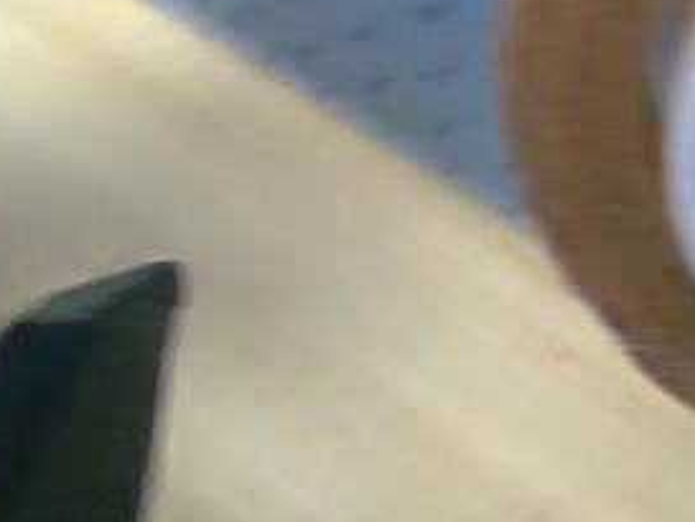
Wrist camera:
Q: am i right that the yellow tape @ (622, 77) is further from camera than the spot at (31, 143)
(yes/no)
A: No
Q: How much distance separates the camera from the spot at (138, 319)? Answer in a sentence.
A: Along the camera's viewing axis, the spot at (138, 319) is 3.7 inches out.
Q: Give the depth of the spot at (57, 329) relative to the camera. Answer in a sentence.
A: The spot at (57, 329) sits 3.3 inches from the camera.
Q: is the spot at (411, 495) closer than 7 inches to the camera
(yes/no)
A: No
Q: What's the distance from my viewpoint to the spot at (189, 128)? Answer in a sentence.
A: The estimated depth of the spot at (189, 128) from the camera is 11.7 inches.
Q: Is the spot at (428, 166) farther from the camera than the spot at (551, 217)? (yes/no)
A: Yes
Q: Give an estimate of the distance between the spot at (138, 319) and the spot at (57, 329). Answer in a sentence.
A: The spot at (138, 319) and the spot at (57, 329) sit about 0.5 inches from each other.
